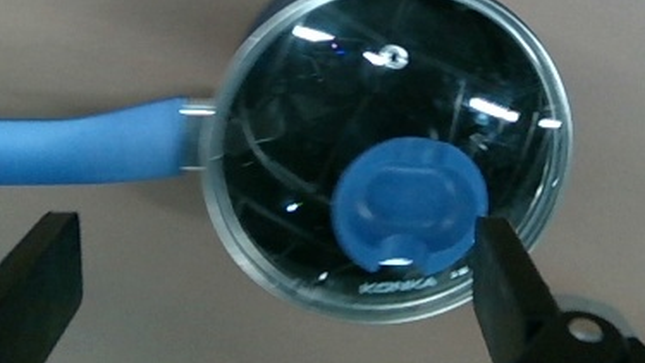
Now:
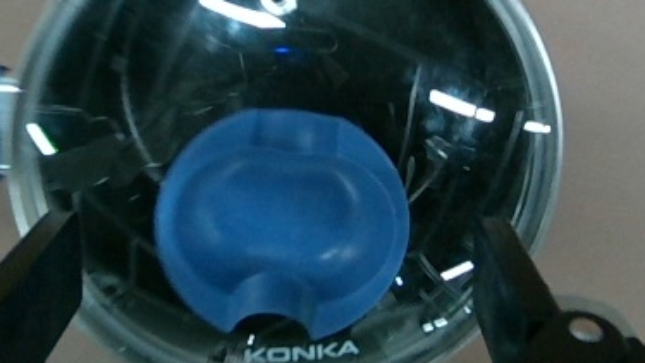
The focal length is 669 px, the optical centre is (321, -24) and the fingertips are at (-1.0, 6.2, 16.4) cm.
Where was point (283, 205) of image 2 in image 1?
[409, 195]
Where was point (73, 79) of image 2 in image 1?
[253, 110]
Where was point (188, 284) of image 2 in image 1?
[350, 243]
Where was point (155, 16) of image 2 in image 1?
[304, 70]
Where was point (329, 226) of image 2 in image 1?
[436, 207]
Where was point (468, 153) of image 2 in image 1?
[500, 147]
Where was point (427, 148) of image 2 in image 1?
[471, 142]
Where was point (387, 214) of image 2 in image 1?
[472, 200]
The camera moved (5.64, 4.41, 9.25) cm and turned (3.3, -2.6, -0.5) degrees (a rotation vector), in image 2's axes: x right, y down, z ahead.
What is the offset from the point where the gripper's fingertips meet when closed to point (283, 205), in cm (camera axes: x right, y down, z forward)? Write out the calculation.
In image 1: (409, 195)
Lens distortion: small
Corrected for the turn = (409, 195) rotated by (-3.3, 2.6, 0.5) degrees = (440, 241)
Disparity in x = 440 - 283 = 157 px
Pixels from centre = 440 - 321 = 119 px
Depth = (focal length × move right - pixels from centre × move ahead) / disparity = (669 × 5.64 - 119 × 9.25) / 157 = (3773.16 - 1100.75) / 157 = 2672.41 / 157 = 17.0 cm
Right of the camera = (x - centre x) × depth / focal length = (283 - 321) × 17.0 / 669 = -1.0 cm
Down from the camera = (y - centre y) × depth / focal length = (205 - (-24)) × 17.0 / 669 = 5.8 cm
Offset = (right, down, depth) - fingertips = (-1.0, 5.8, 17.0) - (-1.0, 6.2, 16.4) = (0.0, -0.4, 0.6) cm
If I closed now, would that point be between the fingertips? maybe
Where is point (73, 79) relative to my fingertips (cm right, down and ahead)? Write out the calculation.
In image 1: (253, 110)
Lens distortion: small
Corrected for the turn = (253, 110) rotated by (-3.3, 2.6, 0.5) degrees = (282, 150)
Disparity in x = 282 - 73 = 209 px
Pixels from centre = 282 - 321 = -39 px
Depth = (focal length × move right - pixels from centre × move ahead) / disparity = (669 × 5.64 - (-39) × 9.25) / 209 = (3773.16 - (-360.75)) / 209 = 4133.91 / 209 = 19.8 cm
Right of the camera = (x - centre x) × depth / focal length = (73 - 321) × 19.8 / 669 = -7.3 cm
Down from the camera = (y - centre y) × depth / focal length = (79 - (-24)) × 19.8 / 669 = 3.0 cm
Offset = (right, down, depth) - fingertips = (-7.3, 3.0, 19.8) - (-1.0, 6.2, 16.4) = (-6.3, -3.2, 3.4) cm
If I closed now, would that point be between the fingertips? no
